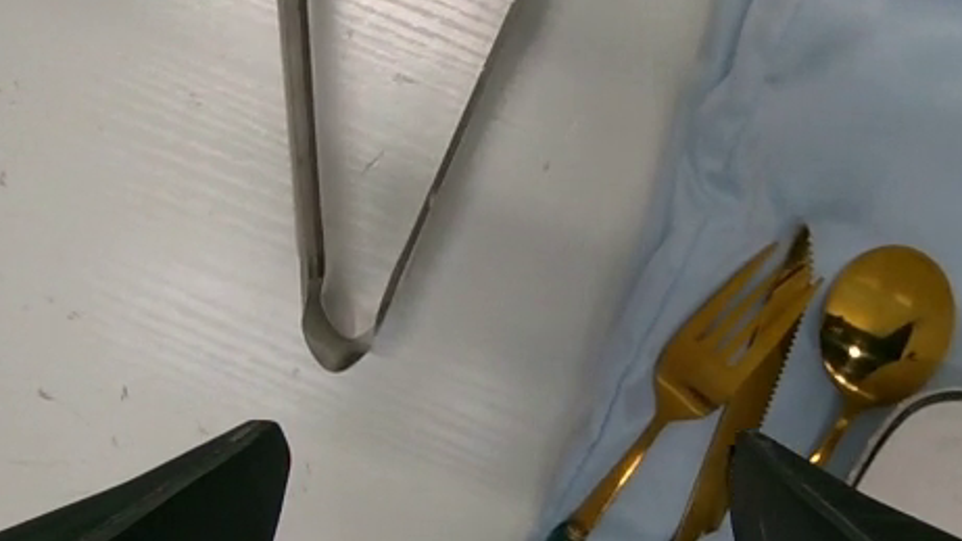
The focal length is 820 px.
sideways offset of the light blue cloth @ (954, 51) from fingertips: Right: 115 mm.
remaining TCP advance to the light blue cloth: 114 mm.
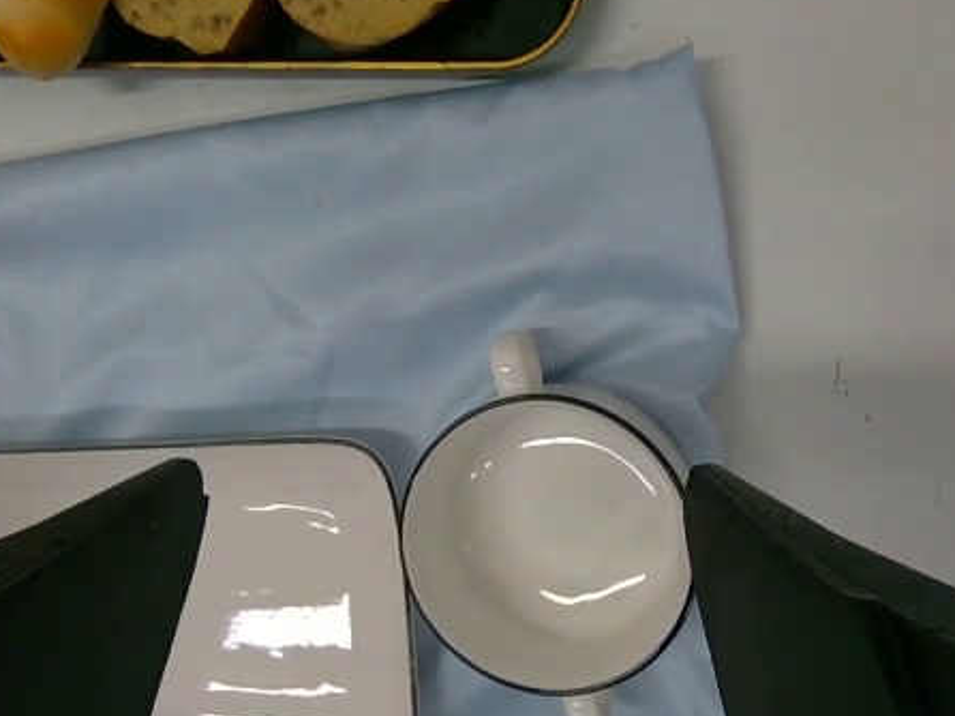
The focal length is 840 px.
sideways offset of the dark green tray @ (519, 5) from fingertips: Right: 22 mm.
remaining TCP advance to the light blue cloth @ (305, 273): 177 mm.
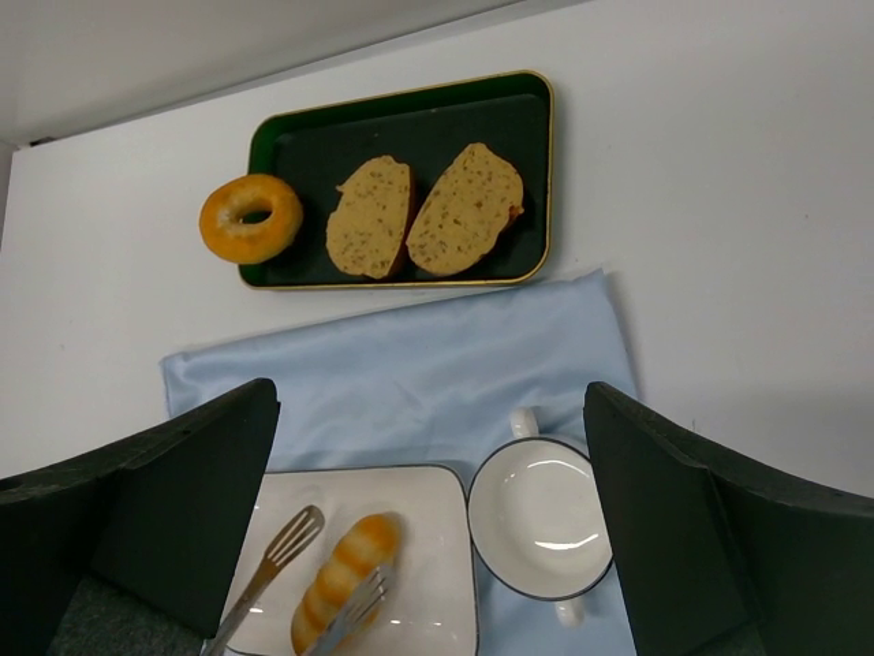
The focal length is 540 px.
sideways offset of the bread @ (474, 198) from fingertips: Right: 25 mm.
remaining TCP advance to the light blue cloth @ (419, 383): 174 mm.
